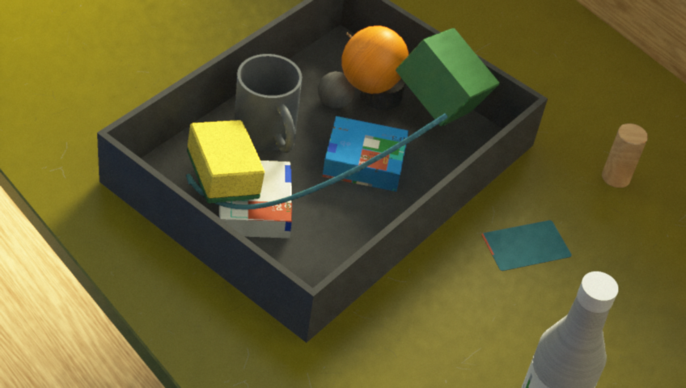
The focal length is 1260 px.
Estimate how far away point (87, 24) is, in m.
1.533
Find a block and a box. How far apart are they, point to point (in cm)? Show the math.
Block: at (446, 76), depth ≈ 137.9 cm
Box: at (362, 148), depth ≈ 139.6 cm
Gap in the image plane ≈ 12.1 cm
Depth gap = 139.6 − 137.9 = 1.7 cm
Distance = √(gap in the image plane² + depth gap²) = √(12.1² + 1.7²) = 12.2 cm
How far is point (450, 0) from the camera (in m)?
1.644
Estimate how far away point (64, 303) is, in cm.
218.4
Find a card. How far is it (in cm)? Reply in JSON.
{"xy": [526, 245], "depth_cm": 136.8}
